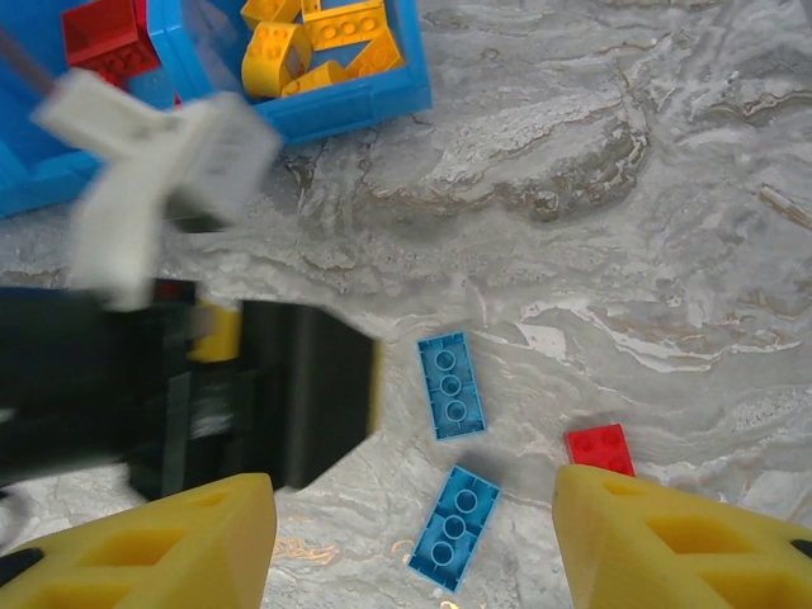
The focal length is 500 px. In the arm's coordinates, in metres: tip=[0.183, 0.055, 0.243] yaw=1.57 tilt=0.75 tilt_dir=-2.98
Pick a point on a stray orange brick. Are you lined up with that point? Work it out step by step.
Stray orange brick: at (378, 57)
Where the gripper would land if lowered straight down: (465, 465)
Offset right in the image ≈ -0.047 m
Offset up in the image ≈ 0.287 m
Image right, in the arm's axes = (cos(yaw), sin(yaw)) = (cos(1.57), sin(1.57)) = (0.001, 1.000)
Image up, in the arm's axes = (-sin(yaw), cos(yaw)) = (-1.000, 0.001)
Move = offset right × image right + offset up × image up = -0.047 × (0.001, 1.000) + 0.287 × (-1.000, 0.001) = (-0.287, -0.047) m
New position = tip + move = (0.183, 0.055) + (-0.287, -0.047) = (-0.104, 0.008) m
Length of the move = √((-0.287)² + (-0.047)²) = 0.291 m
Lined up (within 0.02 m)? 0.291 ≥ 0.02, so no
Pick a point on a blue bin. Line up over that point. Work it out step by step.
Blue bin: at (201, 37)
Where the gripper would land if lowered straight down: (465, 465)
Offset right in the image ≈ -0.154 m
Offset up in the image ≈ 0.269 m
Image right, in the arm's axes = (cos(yaw), sin(yaw)) = (cos(1.57), sin(1.57)) = (0.001, 1.000)
Image up, in the arm's axes = (-sin(yaw), cos(yaw)) = (-1.000, 0.001)
Move = offset right × image right + offset up × image up = -0.154 × (0.001, 1.000) + 0.269 × (-1.000, 0.001) = (-0.269, -0.154) m
New position = tip + move = (0.183, 0.055) + (-0.269, -0.154) = (-0.086, -0.099) m
Length of the move = √((-0.269)² + (-0.154)²) = 0.310 m
Lined up before moving (within 0.02 m)? 0.310 ≥ 0.02, so no
